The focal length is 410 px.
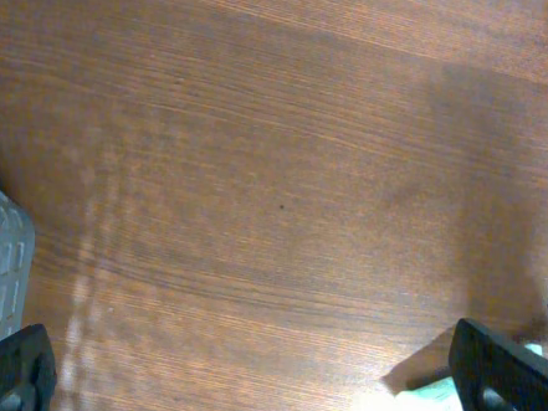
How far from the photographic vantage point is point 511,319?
15.66 inches

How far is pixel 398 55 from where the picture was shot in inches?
15.75

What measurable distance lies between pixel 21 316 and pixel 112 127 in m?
0.188

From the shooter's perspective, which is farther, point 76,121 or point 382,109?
point 382,109

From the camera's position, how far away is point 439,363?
38.8cm

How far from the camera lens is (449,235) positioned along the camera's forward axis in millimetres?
396

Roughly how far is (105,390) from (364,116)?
35.1 cm

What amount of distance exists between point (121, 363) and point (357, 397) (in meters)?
0.219

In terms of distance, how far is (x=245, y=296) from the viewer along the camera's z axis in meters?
0.373

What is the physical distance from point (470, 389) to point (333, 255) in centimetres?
29.7

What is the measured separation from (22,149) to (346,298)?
1.082 ft

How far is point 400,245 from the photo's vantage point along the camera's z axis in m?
0.390

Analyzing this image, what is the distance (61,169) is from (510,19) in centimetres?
46.4

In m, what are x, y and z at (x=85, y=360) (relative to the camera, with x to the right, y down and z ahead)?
(-0.170, 0.140, 0.355)

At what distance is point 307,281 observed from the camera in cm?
37.9

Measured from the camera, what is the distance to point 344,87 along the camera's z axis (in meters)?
0.393

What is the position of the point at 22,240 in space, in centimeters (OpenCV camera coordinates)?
(-20.9, 2.9, 32.4)

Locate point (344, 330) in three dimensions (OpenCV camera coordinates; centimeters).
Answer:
(6.6, 11.7, 38.1)

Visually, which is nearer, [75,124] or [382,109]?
[75,124]

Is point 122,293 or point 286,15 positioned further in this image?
point 286,15

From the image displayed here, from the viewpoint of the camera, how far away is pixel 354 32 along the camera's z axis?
1.302 feet
